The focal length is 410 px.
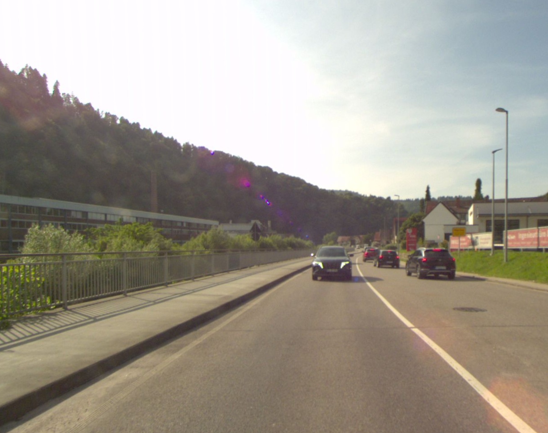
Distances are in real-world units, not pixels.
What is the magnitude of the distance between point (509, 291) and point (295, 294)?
7.42 meters

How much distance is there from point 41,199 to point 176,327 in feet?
259

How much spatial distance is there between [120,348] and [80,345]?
0.64 metres

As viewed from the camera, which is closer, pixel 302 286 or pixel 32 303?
pixel 32 303

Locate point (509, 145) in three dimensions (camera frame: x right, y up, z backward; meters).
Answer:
(11.92, 3.55, -19.41)

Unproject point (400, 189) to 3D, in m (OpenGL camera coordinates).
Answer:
(16.17, 3.28, -49.81)

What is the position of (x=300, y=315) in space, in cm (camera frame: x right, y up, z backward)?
(73, -246, -983)

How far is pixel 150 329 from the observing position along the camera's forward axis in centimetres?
764

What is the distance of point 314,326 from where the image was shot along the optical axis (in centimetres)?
829

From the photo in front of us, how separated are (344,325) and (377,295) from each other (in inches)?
37.1

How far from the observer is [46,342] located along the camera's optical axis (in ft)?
21.8

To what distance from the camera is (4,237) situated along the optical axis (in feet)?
229

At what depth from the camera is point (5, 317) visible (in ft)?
25.9

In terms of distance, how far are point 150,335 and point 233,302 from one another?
4.07 metres

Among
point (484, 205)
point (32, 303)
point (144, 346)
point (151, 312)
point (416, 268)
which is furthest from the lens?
point (484, 205)

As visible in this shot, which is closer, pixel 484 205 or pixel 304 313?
pixel 304 313

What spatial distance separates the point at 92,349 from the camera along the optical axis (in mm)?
6259

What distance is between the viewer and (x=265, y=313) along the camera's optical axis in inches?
404

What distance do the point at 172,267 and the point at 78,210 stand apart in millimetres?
79115

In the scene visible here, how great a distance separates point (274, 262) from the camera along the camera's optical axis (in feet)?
108

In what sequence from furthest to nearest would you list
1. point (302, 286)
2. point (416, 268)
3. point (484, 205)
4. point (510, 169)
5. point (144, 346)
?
1. point (484, 205)
2. point (510, 169)
3. point (302, 286)
4. point (416, 268)
5. point (144, 346)

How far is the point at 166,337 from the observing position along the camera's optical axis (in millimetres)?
7087
